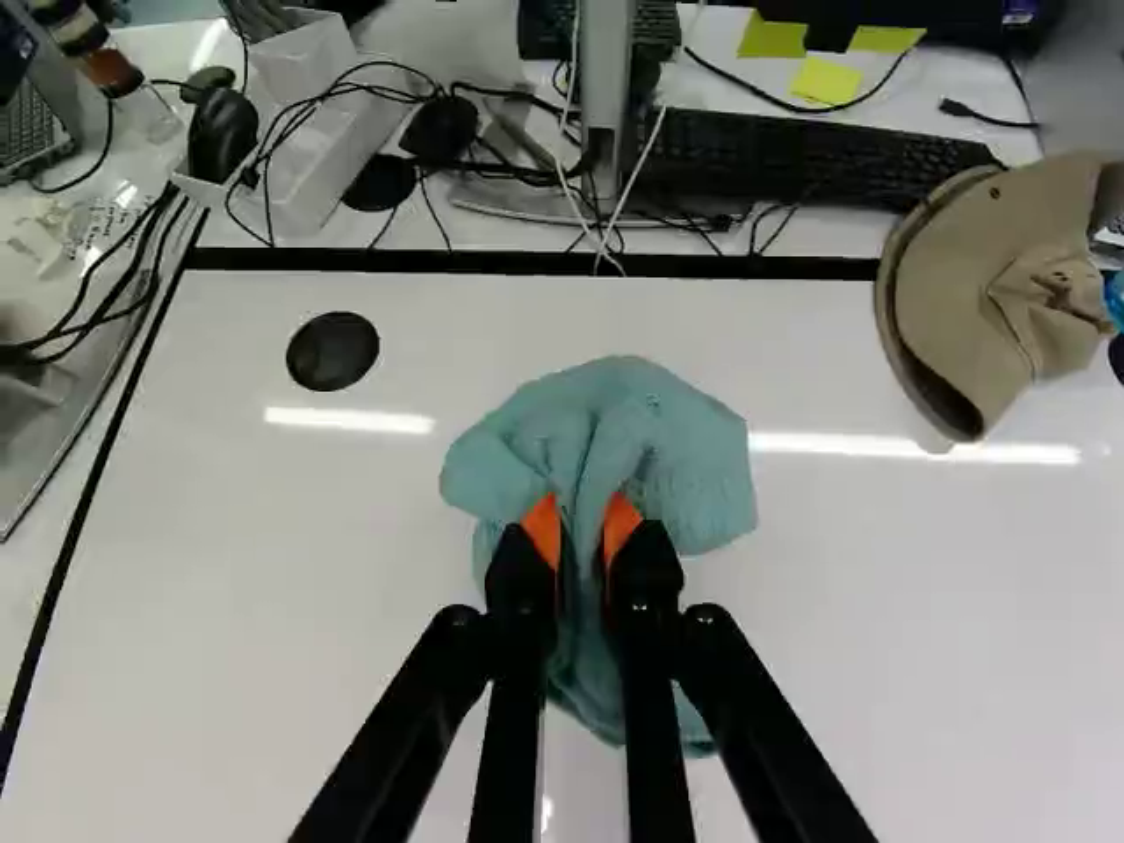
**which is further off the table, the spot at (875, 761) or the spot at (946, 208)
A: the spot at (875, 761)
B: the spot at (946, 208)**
B: the spot at (946, 208)

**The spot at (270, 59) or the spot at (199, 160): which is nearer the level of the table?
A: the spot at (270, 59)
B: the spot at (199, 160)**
B: the spot at (199, 160)

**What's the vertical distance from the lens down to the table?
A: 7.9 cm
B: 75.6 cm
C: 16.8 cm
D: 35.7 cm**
D: 35.7 cm

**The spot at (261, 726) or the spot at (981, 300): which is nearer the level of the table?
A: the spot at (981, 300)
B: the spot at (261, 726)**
B: the spot at (261, 726)

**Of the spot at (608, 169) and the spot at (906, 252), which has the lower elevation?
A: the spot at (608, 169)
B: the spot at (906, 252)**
B: the spot at (906, 252)

